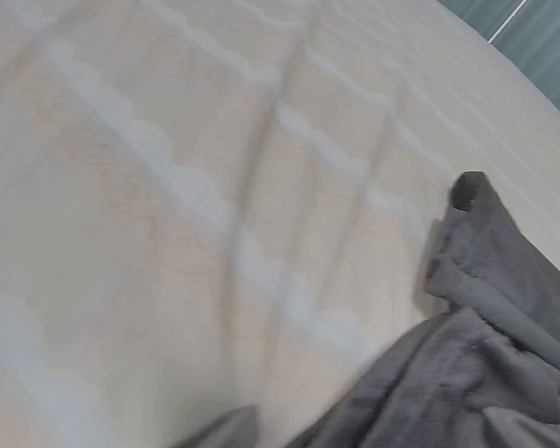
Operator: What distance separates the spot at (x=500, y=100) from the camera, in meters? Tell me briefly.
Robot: Approximately 0.389 m.
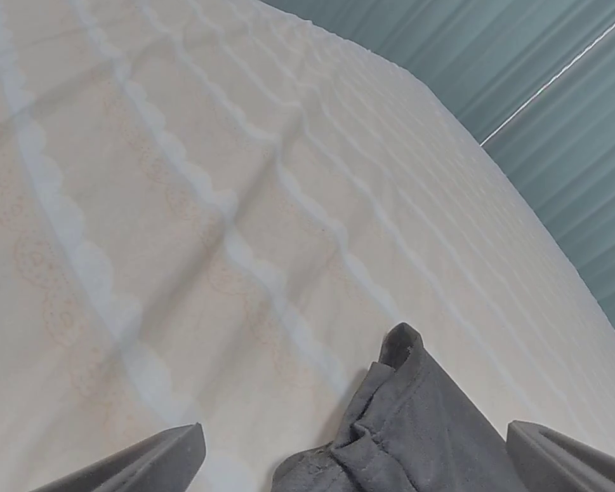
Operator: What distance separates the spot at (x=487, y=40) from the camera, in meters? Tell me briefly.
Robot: Approximately 1.300 m.
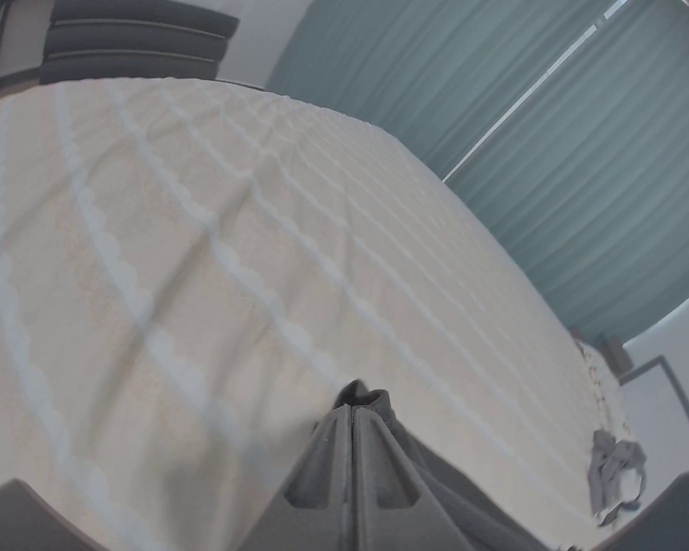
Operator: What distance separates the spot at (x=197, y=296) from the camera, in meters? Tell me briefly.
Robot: Approximately 0.146 m.
